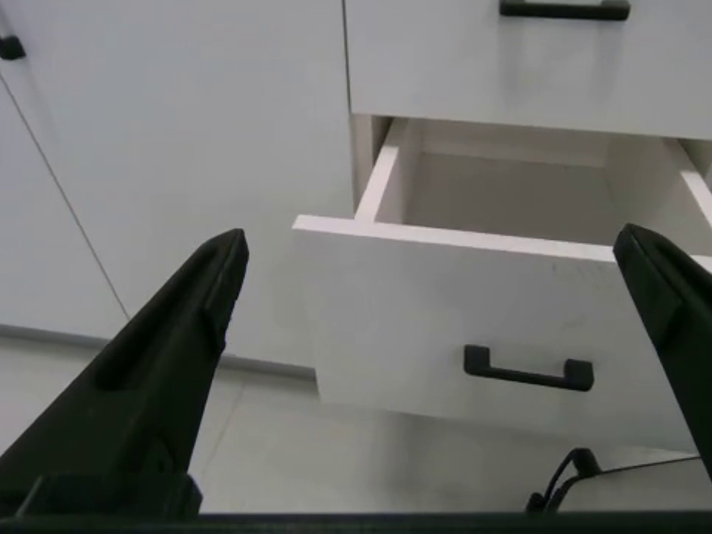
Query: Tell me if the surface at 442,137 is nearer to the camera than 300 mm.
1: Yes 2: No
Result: 2
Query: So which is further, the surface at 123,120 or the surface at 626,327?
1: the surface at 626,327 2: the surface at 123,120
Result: 2
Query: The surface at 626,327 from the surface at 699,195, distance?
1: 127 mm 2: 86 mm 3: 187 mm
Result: 3
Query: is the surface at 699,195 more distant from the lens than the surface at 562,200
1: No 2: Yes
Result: 1
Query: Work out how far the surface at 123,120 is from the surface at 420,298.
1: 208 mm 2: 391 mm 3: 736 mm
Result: 2
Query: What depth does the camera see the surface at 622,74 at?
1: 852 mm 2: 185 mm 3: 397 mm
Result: 3
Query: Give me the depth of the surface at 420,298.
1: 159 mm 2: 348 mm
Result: 2
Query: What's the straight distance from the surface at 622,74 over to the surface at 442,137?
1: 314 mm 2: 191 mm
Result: 1
